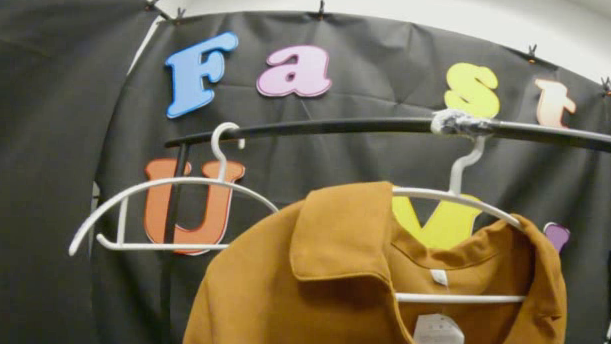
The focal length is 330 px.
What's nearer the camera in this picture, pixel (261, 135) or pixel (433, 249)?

Pixel (433, 249)

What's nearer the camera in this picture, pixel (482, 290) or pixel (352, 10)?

Pixel (482, 290)

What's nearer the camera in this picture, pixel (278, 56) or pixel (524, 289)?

Pixel (524, 289)

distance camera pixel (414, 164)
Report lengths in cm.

79.8 cm

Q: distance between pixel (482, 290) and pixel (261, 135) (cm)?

31.2 cm

